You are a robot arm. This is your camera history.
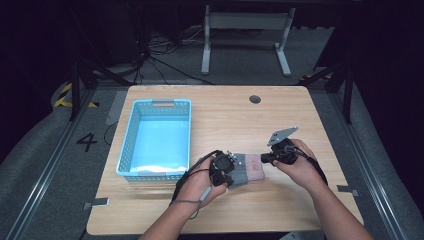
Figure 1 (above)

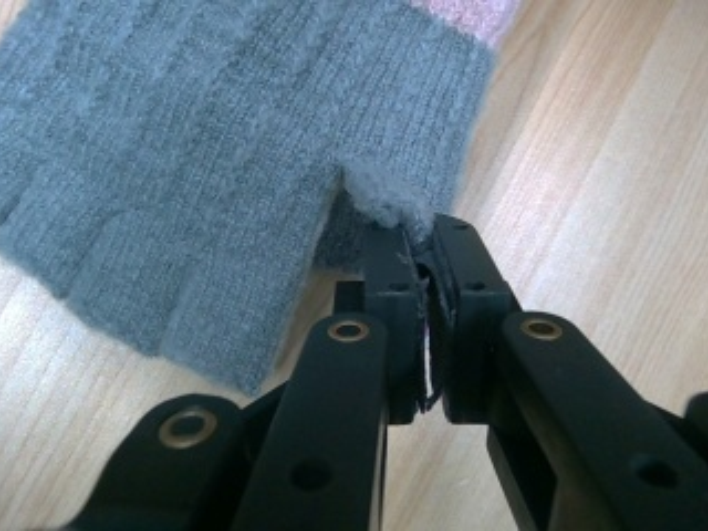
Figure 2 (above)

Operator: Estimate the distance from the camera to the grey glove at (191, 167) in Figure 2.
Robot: Approximately 136 millimeters
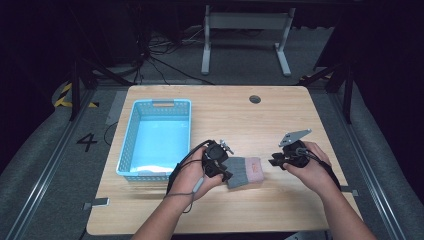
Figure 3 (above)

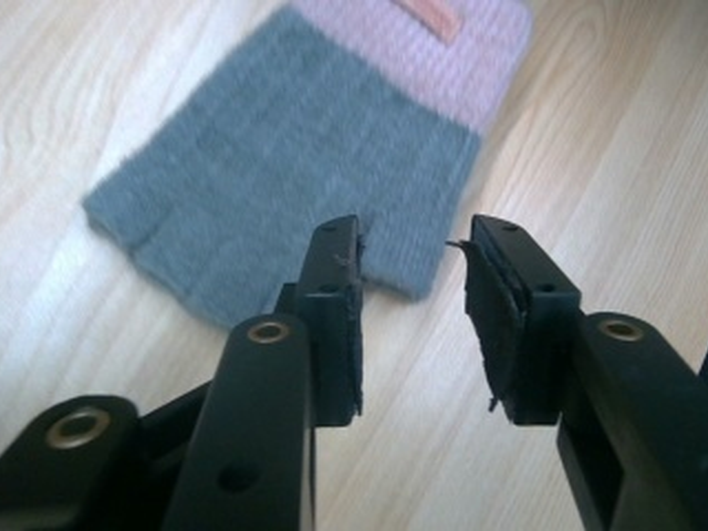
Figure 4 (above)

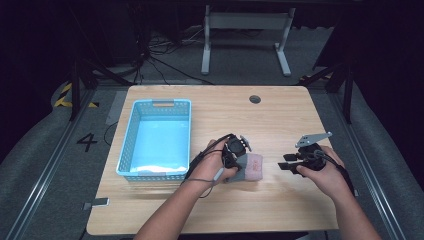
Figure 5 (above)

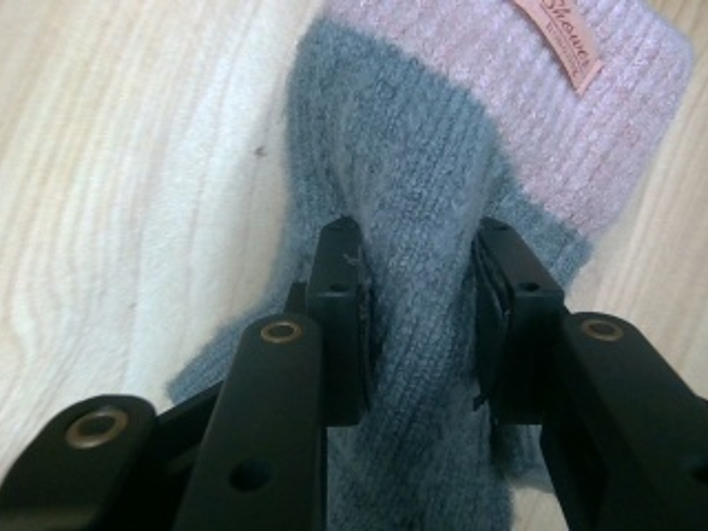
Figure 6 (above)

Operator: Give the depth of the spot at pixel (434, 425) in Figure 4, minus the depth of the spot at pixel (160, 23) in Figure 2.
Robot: 35 millimeters
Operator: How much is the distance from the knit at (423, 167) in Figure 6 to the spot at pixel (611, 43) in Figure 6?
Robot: Approximately 57 millimeters
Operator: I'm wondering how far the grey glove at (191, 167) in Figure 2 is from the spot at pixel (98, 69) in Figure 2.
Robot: Approximately 39 millimeters
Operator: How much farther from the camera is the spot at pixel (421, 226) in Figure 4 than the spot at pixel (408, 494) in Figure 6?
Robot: 83 millimeters
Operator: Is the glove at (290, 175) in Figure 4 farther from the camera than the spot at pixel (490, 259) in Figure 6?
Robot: Yes
